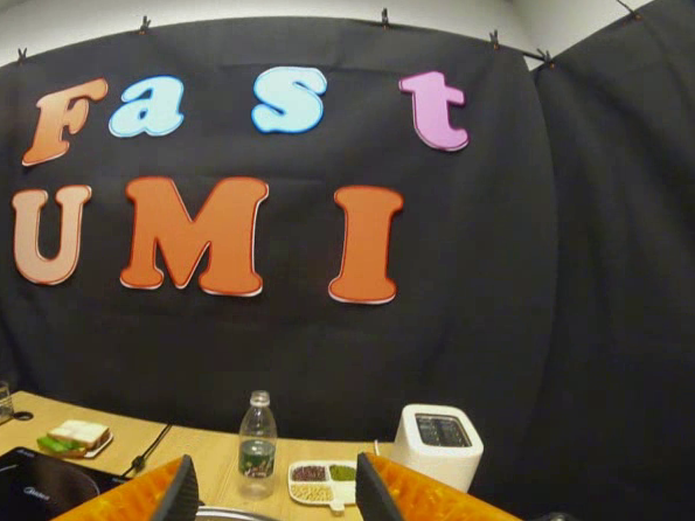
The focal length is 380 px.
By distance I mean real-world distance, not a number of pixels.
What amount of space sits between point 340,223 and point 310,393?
1.410ft

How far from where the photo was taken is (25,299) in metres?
0.720

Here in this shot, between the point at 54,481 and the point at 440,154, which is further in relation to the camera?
the point at 440,154

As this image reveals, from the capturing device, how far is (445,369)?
808 millimetres

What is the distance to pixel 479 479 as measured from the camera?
2.710 ft

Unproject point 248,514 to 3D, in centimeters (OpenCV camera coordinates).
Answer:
(-10.7, 36.0, 35.5)

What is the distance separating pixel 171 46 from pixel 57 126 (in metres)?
0.385

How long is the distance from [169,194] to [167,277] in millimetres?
211

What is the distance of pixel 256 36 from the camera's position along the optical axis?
73.5 cm

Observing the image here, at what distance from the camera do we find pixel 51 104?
27.73 inches

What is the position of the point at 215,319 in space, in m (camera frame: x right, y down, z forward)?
(-0.285, 0.145, 0.767)

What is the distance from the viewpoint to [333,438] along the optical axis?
81.2 centimetres

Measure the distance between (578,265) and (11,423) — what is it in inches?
51.54

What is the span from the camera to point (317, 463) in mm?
611

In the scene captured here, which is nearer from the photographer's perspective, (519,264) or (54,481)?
(54,481)

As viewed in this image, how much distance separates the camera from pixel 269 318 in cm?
77.6

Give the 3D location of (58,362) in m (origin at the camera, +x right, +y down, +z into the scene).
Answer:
(-0.742, 0.293, 0.726)

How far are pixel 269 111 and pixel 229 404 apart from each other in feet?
2.497

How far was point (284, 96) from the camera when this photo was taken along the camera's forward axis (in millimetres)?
741

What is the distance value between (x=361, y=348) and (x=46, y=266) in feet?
2.671
